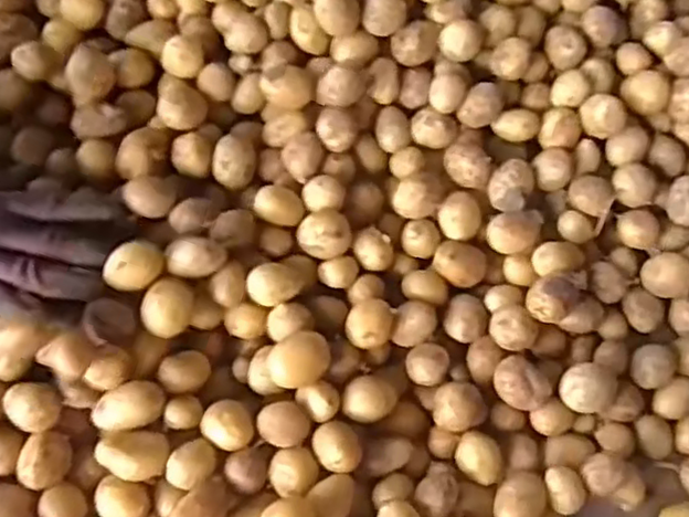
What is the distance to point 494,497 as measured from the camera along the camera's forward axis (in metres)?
0.464

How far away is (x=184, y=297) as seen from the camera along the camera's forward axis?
481 mm

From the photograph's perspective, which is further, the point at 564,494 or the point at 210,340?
the point at 210,340

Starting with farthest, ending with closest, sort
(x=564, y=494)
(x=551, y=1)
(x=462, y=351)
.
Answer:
1. (x=551, y=1)
2. (x=462, y=351)
3. (x=564, y=494)

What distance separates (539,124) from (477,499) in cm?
27.7

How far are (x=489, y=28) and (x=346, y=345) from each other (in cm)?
26.3

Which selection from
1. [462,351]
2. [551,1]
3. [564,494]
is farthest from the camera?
[551,1]

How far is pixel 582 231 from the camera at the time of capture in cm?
52.0

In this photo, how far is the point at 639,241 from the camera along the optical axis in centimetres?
50.9

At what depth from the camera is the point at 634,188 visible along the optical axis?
51.6cm

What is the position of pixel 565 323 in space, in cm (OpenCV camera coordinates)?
(15.6, 4.5, 49.5)

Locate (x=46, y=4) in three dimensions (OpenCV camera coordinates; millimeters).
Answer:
(-232, -198, 578)

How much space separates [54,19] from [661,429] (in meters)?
0.547

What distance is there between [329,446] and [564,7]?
38.3 centimetres

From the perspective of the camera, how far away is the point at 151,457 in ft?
1.503

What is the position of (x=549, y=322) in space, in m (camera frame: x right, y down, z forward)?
(0.142, 0.044, 0.487)

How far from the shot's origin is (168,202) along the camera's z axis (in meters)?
0.521

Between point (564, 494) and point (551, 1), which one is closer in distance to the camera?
point (564, 494)

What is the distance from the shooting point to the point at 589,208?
51.7 centimetres

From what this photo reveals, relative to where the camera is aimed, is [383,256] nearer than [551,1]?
Yes

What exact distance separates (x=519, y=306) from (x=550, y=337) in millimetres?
35

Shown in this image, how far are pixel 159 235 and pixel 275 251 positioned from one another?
0.273 ft

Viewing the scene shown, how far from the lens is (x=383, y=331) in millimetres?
486
